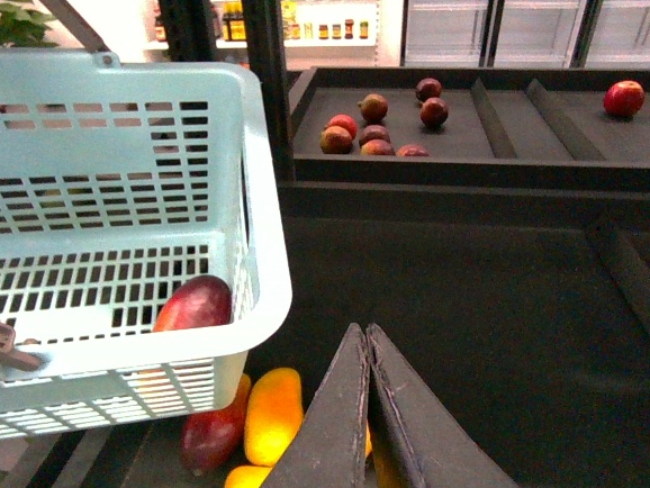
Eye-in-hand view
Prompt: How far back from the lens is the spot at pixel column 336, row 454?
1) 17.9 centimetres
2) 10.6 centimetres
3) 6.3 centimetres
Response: 3

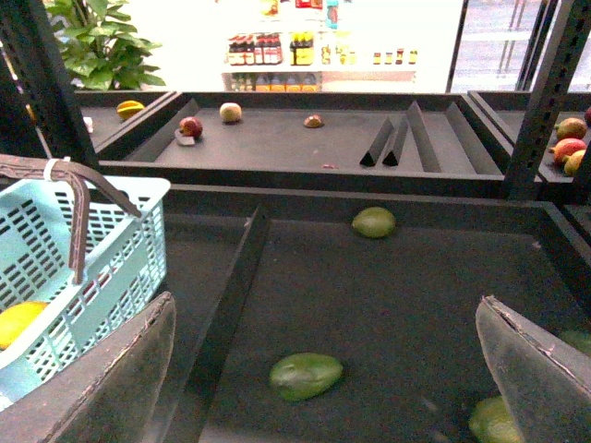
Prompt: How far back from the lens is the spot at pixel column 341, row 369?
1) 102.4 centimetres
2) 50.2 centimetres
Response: 2

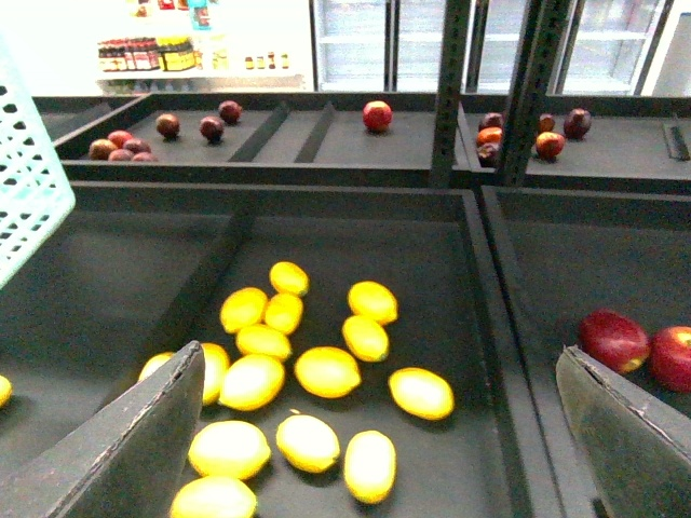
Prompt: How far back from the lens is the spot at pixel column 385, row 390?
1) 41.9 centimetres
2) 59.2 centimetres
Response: 2

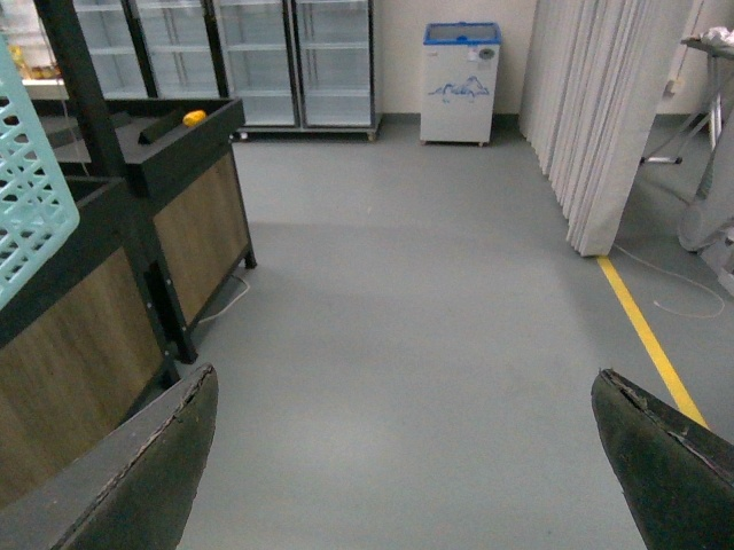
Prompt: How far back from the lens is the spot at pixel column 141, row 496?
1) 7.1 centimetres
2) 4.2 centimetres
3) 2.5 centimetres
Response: 1

